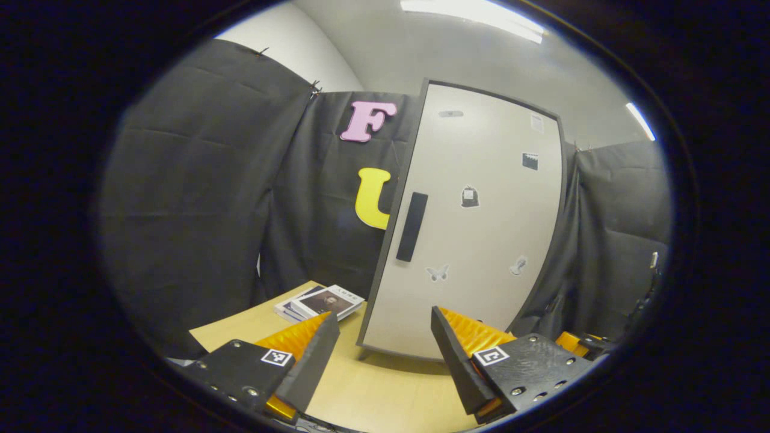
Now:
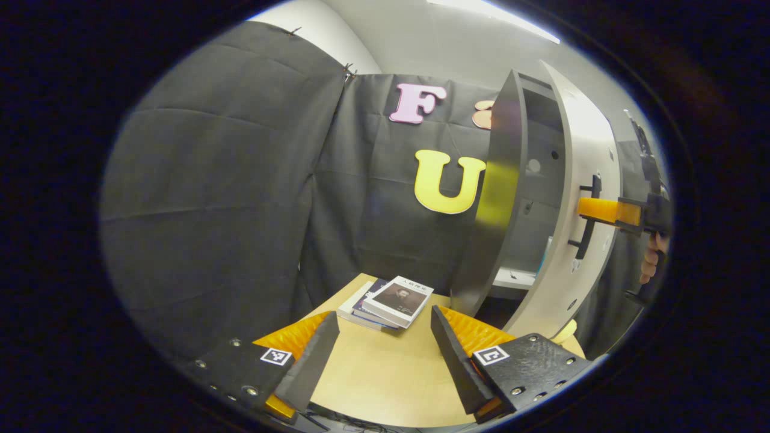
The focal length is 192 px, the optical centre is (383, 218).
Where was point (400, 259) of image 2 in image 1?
[343, 270]
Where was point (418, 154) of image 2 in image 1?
[361, 172]
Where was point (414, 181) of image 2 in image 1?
[355, 198]
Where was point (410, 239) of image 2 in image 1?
[351, 252]
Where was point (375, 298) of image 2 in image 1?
[302, 301]
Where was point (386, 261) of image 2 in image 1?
[331, 271]
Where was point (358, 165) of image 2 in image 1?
[309, 181]
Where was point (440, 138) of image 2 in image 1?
[384, 156]
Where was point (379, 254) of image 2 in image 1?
[325, 264]
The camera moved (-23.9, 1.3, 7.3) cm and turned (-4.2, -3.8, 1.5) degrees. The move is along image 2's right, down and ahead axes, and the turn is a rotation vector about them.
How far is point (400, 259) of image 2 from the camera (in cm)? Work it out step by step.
Match in image 1: (343, 270)
Lens distortion: too large to triangulate
Depth ≈ 98.5 cm
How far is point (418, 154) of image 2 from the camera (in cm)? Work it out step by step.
Match in image 1: (361, 172)
Lens distortion: too large to triangulate
Depth ≈ 92.8 cm
